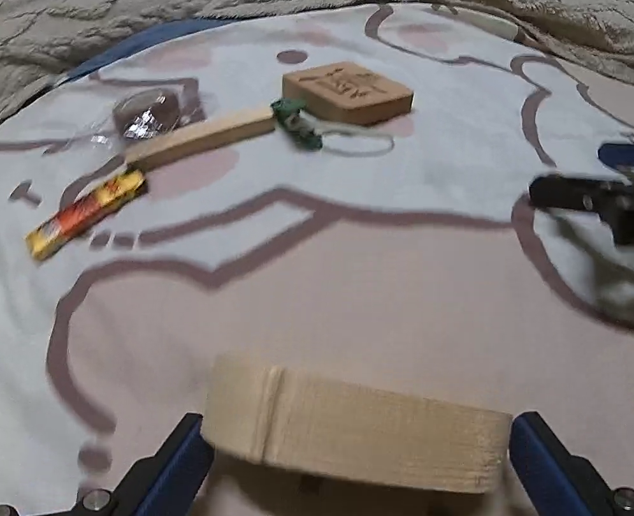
The wooden stick — depth? Roughly is fine. Spell it out. It may not be in the frame, in which case answer none.
=> Twenty-three centimetres.
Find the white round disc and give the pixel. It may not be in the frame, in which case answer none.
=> none
Report the depth value at the point at (x=378, y=440). Roughly is fine. Spell it out.
=> Nine centimetres.
Range to the point at (x=466, y=117)? Roughly is fine. Spell it out.
=> Twenty-five centimetres.
Distance of the yellow packet from the lens? Roughly is fine. Spell it out. It may not be in the frame, in which case answer none.
=> Nineteen centimetres.
